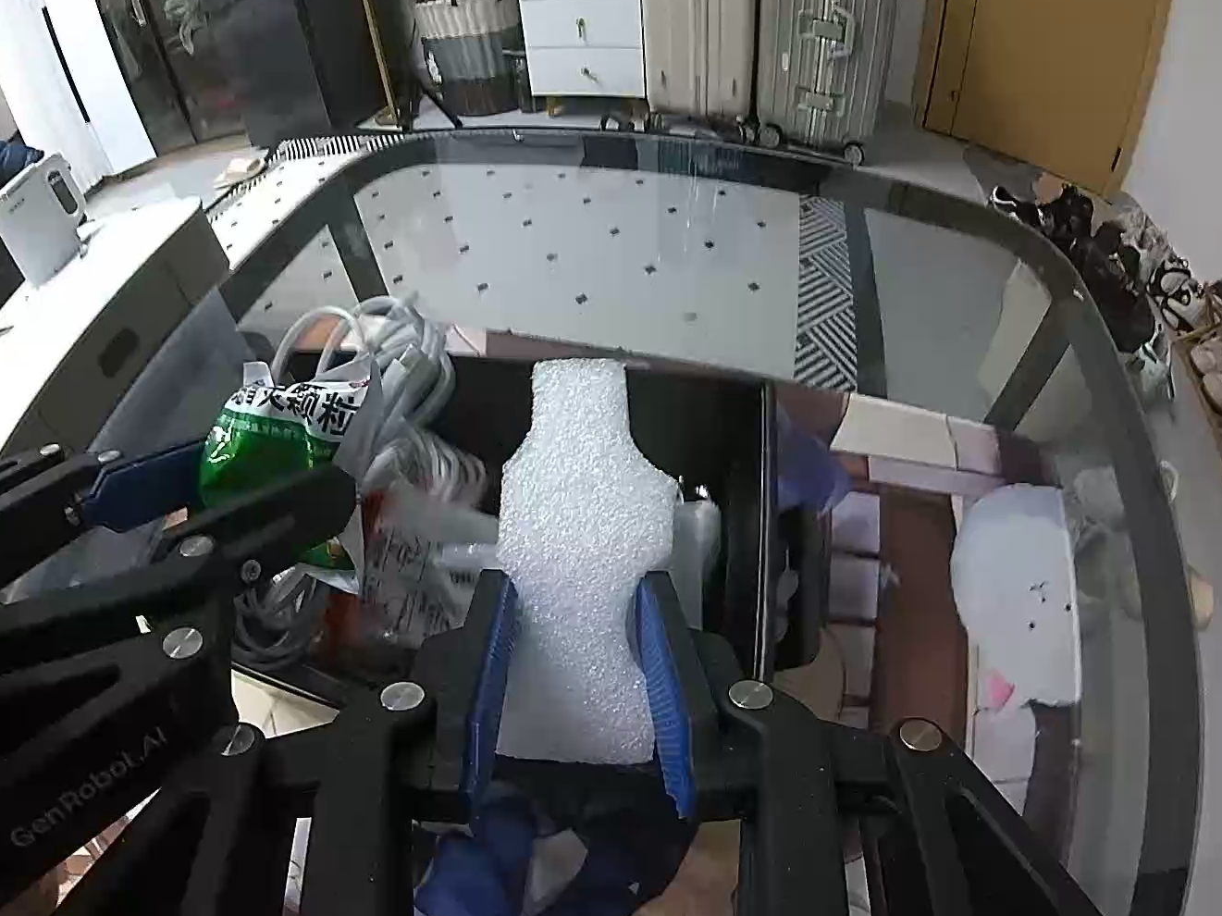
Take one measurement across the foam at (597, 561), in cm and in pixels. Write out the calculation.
Actual size ≈ 3.7 cm
Endpoints: (498, 555), (663, 565)
Apparent size = √((663 - 498)² + (565 - 555)²) = 165 px
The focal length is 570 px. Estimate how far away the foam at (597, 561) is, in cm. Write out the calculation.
Depth = focal length × actual size / apparent size = 570 × 3.7 / 165 = 12.8 cm
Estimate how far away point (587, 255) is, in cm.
38.8
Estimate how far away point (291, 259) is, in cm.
42.5
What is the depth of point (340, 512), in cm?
12.8
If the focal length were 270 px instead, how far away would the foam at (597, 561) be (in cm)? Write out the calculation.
Depth = focal length × actual size / apparent size = 270 × 3.7 / 165 = 6.1 cm
